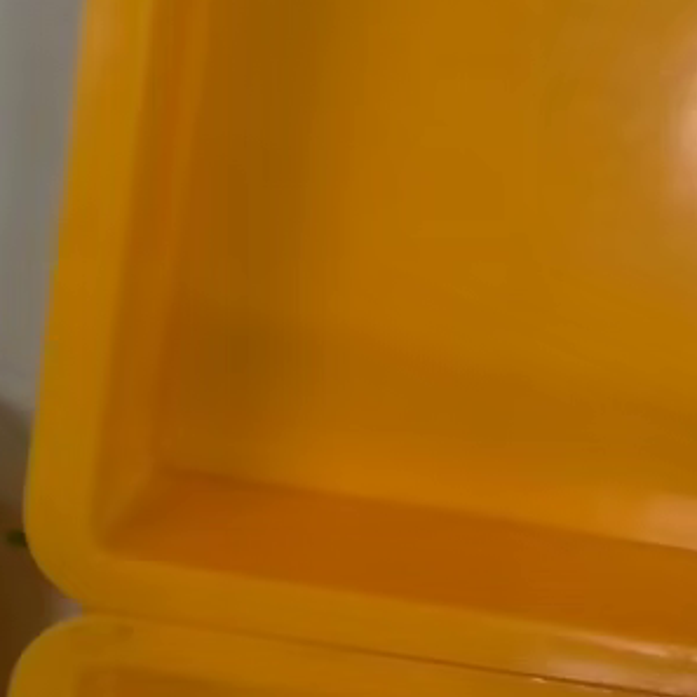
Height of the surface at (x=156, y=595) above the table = 6.6 cm
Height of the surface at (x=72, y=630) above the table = 6.7 cm
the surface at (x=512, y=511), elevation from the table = 0.0 cm
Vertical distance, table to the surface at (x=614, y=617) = 5.5 cm
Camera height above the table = 28.5 cm
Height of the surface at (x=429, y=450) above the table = 0.0 cm
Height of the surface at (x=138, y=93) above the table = 6.6 cm
